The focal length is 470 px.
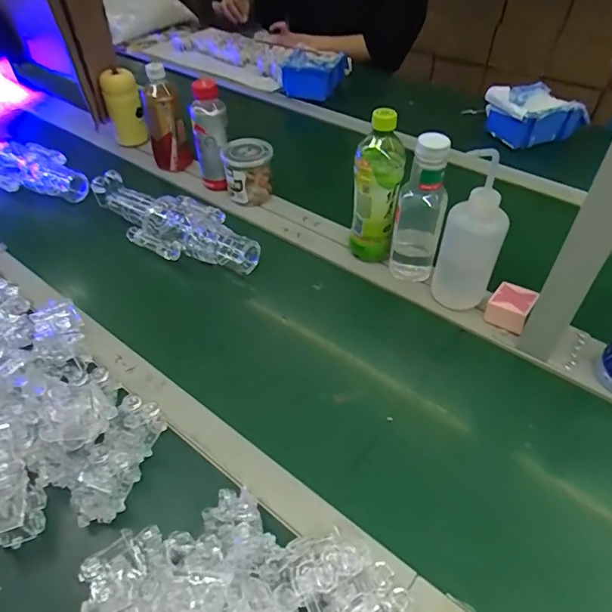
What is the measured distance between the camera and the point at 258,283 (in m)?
0.730

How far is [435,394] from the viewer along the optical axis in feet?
2.068

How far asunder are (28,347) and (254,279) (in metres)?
0.310

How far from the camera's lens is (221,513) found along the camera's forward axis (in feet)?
1.428

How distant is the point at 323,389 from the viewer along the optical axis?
0.556m

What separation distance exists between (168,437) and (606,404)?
49.2cm

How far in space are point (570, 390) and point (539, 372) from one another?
38 mm

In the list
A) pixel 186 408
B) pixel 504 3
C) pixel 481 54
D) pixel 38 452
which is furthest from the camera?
pixel 481 54

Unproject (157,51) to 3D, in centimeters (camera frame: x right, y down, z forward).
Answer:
(-43.7, -75.1, 139.2)

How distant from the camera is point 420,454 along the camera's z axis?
551 millimetres

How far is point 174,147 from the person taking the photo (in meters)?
0.876

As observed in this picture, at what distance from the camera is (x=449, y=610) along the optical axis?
402mm

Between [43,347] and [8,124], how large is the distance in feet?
3.042

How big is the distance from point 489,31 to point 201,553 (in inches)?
109.80

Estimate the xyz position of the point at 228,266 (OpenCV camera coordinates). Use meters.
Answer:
(-0.117, -0.060, 0.715)

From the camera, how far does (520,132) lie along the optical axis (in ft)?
2.946

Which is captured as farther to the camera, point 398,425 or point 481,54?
point 481,54

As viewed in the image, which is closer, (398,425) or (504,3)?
(398,425)

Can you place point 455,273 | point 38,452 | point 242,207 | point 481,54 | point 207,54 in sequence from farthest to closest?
1. point 481,54
2. point 207,54
3. point 242,207
4. point 455,273
5. point 38,452

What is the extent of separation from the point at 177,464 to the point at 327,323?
0.980 feet

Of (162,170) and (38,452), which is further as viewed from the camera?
(162,170)

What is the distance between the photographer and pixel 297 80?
3.478 ft

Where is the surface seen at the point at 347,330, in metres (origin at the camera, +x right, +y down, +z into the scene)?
(0.061, 0.036, 0.693)
